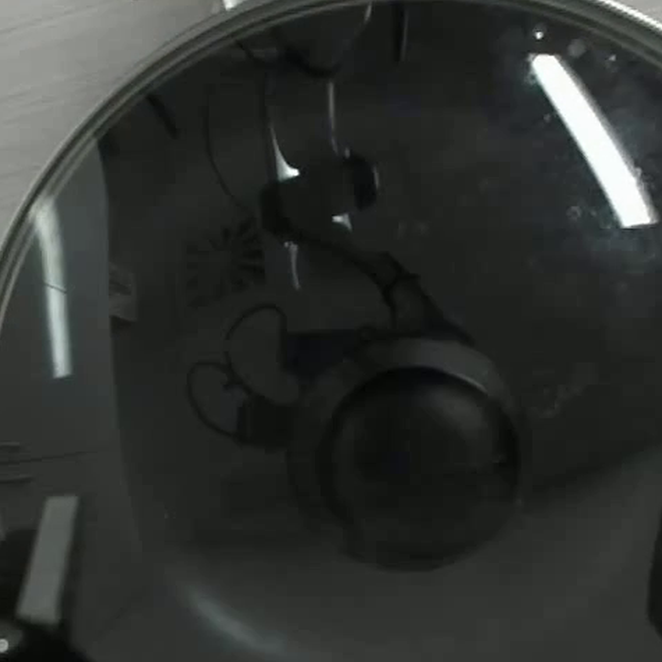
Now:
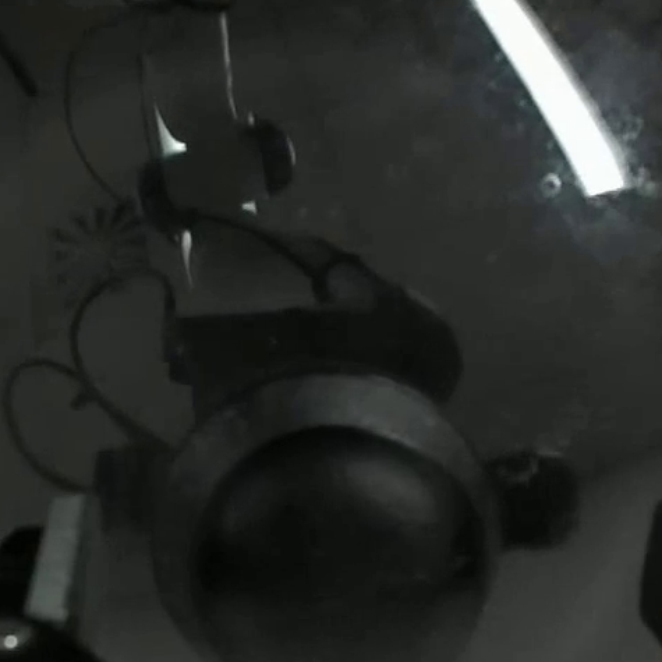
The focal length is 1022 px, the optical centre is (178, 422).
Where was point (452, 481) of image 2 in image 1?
[493, 408]
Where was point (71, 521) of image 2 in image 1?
on the gripper
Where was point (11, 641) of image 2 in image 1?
on the gripper
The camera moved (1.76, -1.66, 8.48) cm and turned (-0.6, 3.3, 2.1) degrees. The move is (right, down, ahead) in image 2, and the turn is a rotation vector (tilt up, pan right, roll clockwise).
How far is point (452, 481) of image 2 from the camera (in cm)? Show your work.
In image 1: (493, 408)
Lens distortion: small
With the camera's turn undone = (493, 408) rotated by (0.6, -3.3, -2.1) degrees = (429, 387)
Disparity in y = 387 - 481 = -94 px
Pixels from centre = 387 - 422 = -35 px
Depth = (focal length * move down - pixels from centre * move ahead) / disparity = (1022 * (-1.66) - (-35) * 8.48) / (-94) = (-1696.52 - (-296.8)) / (-94) = -1399.72 / (-94) = 14.9 cm
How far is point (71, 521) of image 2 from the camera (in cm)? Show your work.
In image 1: it moves with the camera, so can't triangulate
Depth by eye ~ 14.5 cm
